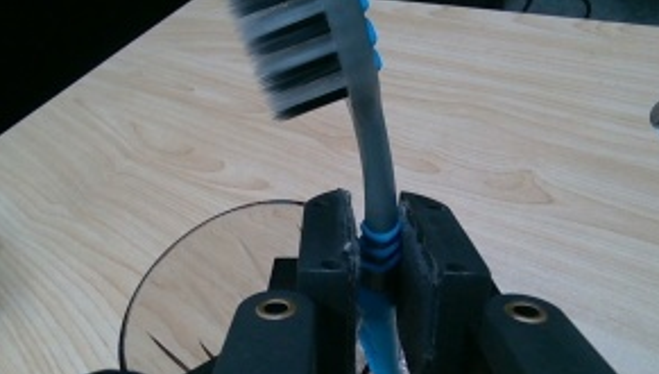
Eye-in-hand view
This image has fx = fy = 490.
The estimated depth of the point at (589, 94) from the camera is 31 cm.
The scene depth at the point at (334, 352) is 8 cm.
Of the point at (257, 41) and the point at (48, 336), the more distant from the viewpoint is the point at (48, 336).
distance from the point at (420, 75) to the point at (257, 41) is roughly 31 cm
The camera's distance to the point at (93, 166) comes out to 41 cm.
